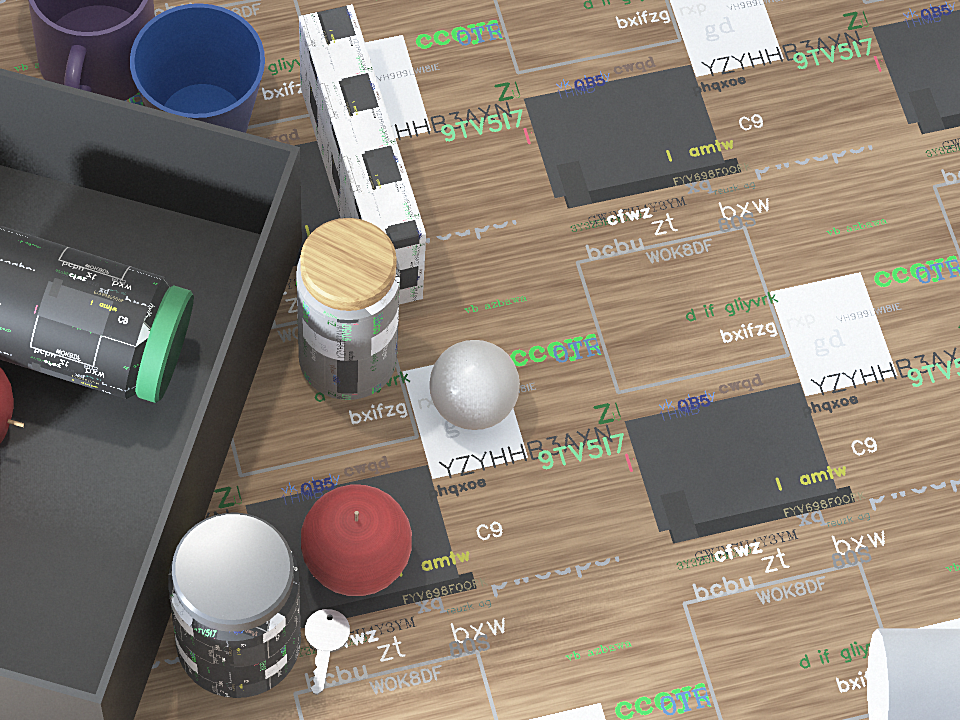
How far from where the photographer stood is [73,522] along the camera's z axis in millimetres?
1900

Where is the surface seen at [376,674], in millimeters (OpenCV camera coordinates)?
(-63, 192, 1867)

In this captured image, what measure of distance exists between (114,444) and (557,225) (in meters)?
0.326

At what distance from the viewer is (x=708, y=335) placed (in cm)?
198.1

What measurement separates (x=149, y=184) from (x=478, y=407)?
0.878ft

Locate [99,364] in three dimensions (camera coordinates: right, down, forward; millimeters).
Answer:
(-232, 3, 1870)

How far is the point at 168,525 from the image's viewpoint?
1.788 metres

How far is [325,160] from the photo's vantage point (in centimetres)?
201.4

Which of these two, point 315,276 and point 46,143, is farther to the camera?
point 46,143

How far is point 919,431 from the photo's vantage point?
195.6 centimetres

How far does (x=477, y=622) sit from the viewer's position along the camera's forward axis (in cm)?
188.5

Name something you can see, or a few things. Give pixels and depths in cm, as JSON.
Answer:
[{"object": "jar", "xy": [348, 308], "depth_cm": 183.7}, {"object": "box", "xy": [359, 138], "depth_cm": 193.4}]

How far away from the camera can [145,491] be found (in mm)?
1912

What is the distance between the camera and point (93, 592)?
188.0 cm

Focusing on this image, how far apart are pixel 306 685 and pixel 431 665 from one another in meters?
0.077

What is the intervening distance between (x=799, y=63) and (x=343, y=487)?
1.511ft

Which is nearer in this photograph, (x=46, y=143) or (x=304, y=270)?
(x=304, y=270)
